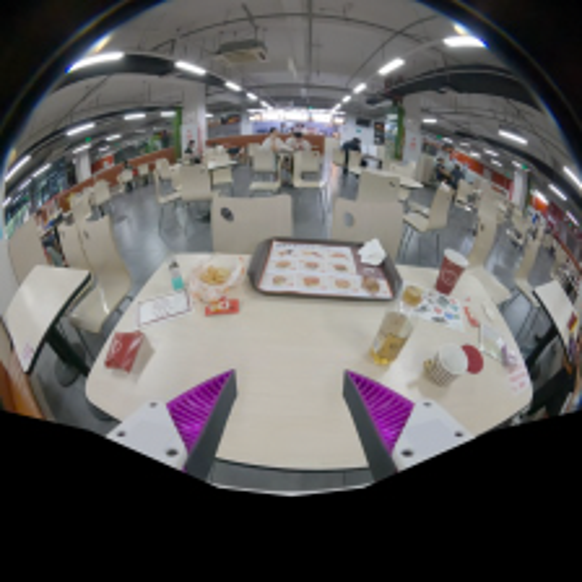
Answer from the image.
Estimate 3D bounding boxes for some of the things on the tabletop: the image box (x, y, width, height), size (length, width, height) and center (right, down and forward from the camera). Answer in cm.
small bottle: [369, 312, 44, 54], [5.9, 2.1, 13.2], [17.7, 9.8, 37.9] cm

